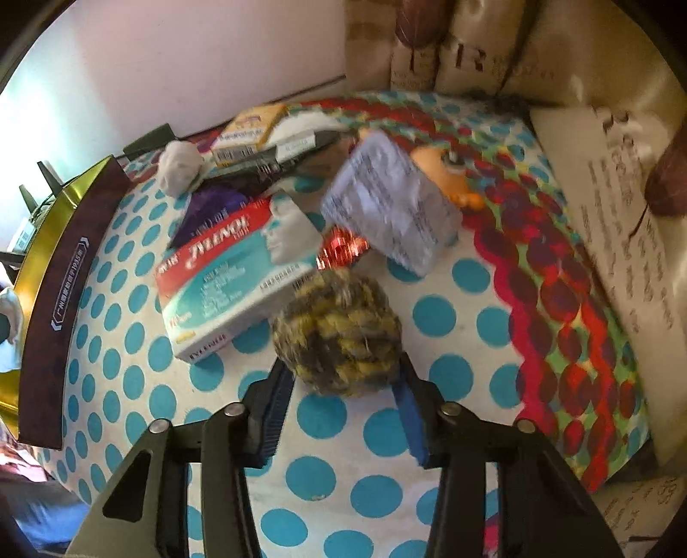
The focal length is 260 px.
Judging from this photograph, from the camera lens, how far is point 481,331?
128 mm

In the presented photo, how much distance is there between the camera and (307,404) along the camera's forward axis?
0.393 feet

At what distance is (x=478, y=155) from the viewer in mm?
198

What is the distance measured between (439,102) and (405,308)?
28.7cm

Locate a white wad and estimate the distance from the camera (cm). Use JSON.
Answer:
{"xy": [177, 167], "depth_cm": 18.4}

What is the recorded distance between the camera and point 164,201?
20.8cm

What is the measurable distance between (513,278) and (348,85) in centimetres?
29.2

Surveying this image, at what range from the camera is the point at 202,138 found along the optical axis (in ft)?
0.85

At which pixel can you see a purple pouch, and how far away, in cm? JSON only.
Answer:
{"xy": [214, 205], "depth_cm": 16.1}

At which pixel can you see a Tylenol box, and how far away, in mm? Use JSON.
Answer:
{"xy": [236, 279], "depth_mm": 132}

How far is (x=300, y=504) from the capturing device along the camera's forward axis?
0.10 m

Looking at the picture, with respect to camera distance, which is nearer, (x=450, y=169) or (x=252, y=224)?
(x=450, y=169)

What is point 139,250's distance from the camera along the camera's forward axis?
7.12 inches

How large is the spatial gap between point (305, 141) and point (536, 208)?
184mm

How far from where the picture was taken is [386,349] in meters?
0.09

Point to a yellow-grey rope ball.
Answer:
(337, 339)

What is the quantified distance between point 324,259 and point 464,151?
18.6 centimetres

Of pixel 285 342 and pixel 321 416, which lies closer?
pixel 285 342

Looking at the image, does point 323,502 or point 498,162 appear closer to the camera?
point 323,502

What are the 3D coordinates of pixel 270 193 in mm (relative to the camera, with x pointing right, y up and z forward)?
(-47, 64, 160)

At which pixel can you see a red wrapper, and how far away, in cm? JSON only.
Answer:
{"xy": [344, 250], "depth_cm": 11.5}

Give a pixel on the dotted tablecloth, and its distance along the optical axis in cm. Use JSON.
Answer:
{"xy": [322, 472], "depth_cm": 10.3}

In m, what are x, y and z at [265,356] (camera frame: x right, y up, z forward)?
(-0.041, -0.034, 0.133)
